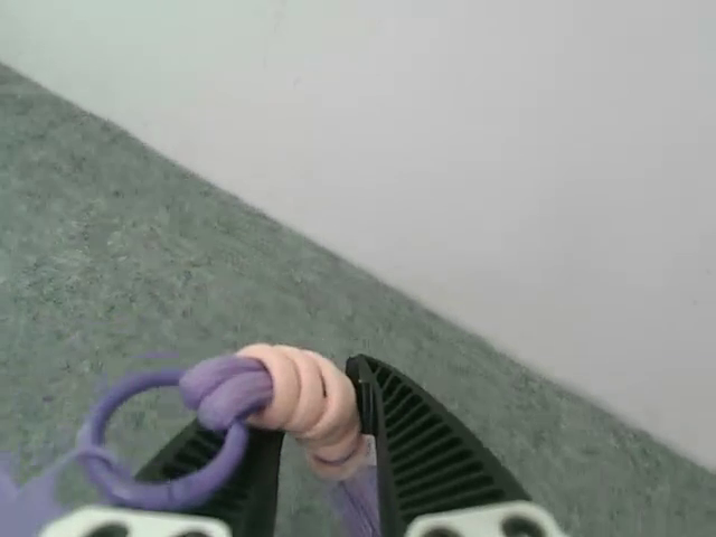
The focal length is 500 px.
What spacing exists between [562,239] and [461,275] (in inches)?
2.92

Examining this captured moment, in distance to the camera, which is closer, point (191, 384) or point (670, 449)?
point (191, 384)

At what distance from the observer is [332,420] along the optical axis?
10.8 centimetres

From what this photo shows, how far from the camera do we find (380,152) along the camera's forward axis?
0.316 metres

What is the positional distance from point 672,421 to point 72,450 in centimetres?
38.4

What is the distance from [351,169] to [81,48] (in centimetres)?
21.4

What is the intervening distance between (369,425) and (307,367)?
2.0cm

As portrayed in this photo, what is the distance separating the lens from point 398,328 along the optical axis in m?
0.363

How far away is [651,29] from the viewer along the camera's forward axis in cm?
22.2

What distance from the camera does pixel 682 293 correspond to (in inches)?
11.67

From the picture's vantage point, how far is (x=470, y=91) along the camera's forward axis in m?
0.271

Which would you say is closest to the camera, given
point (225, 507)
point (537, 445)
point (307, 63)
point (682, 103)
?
point (225, 507)

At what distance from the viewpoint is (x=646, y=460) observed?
1.197 feet

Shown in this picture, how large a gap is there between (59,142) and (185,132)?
8.9 centimetres

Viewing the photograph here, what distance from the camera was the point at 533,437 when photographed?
34.4 cm

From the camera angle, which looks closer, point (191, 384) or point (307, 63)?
point (191, 384)

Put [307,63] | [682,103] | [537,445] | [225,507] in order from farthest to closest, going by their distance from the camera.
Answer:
[537,445], [307,63], [682,103], [225,507]

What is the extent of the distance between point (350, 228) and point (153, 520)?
30.3 centimetres

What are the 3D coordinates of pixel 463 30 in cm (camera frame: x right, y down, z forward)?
(4.7, -11.9, 25.3)

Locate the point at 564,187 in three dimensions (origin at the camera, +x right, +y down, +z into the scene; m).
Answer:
(0.109, -0.046, 0.283)

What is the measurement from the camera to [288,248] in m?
0.374

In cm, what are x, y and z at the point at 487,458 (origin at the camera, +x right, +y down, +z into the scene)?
(2.1, 3.4, 9.0)

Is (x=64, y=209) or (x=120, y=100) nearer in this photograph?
(x=64, y=209)
